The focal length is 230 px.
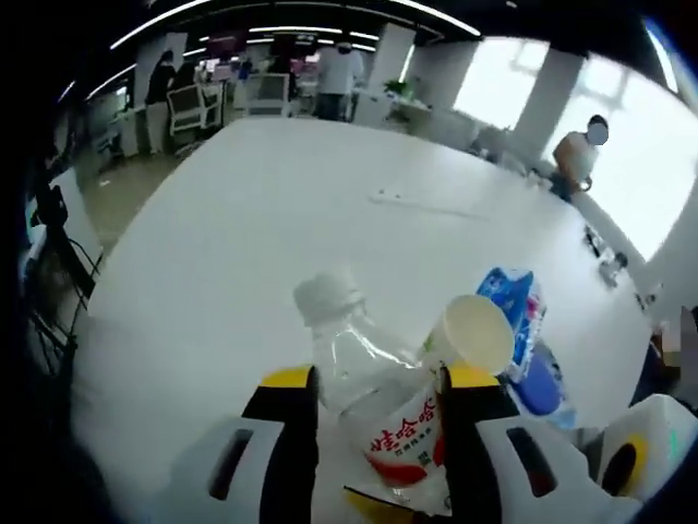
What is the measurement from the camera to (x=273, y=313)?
21.7cm

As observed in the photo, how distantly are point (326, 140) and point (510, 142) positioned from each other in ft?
7.048

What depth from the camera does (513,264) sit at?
38.9 centimetres

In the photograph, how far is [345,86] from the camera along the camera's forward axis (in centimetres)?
180.9

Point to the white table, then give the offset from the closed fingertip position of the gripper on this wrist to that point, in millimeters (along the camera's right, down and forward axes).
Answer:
(251, 218), offset (-173, -124, 175)

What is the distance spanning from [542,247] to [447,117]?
1.684 metres

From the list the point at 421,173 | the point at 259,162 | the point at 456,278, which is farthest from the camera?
the point at 421,173

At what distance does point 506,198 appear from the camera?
0.658 metres

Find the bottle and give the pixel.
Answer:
[370,386]

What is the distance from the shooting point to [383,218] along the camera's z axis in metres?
0.372

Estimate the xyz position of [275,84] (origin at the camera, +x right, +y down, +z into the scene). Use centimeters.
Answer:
(-92.5, -176.7, 154.3)

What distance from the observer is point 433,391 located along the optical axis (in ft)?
0.311

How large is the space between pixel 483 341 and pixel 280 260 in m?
0.233

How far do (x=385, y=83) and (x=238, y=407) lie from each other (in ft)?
11.955

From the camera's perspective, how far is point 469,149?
1.858 metres

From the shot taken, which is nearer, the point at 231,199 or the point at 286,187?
the point at 231,199

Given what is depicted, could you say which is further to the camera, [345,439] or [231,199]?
[231,199]

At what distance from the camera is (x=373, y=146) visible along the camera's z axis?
2.050ft

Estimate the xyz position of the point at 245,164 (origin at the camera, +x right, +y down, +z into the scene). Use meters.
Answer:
(-0.270, -0.225, 0.406)
